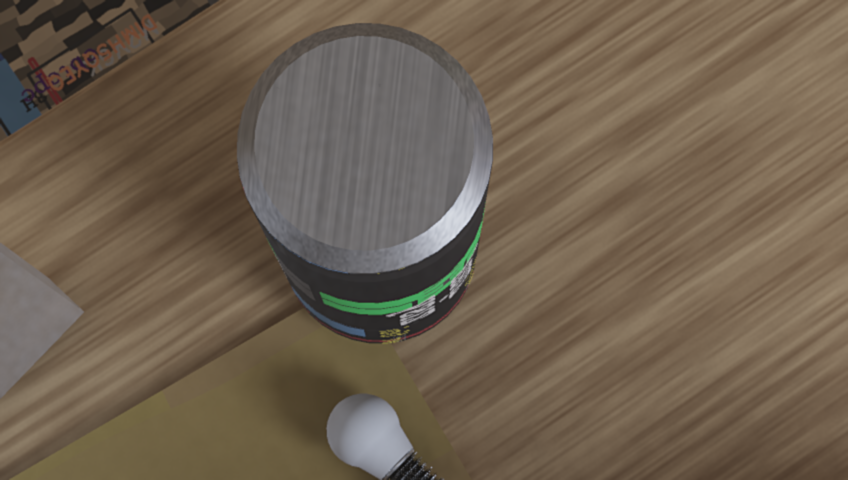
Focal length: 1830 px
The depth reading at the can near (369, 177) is 0.37 meters.
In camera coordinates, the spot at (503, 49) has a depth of 0.52 meters.
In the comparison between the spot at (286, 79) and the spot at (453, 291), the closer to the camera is the spot at (286, 79).
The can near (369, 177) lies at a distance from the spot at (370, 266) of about 0.02 meters.
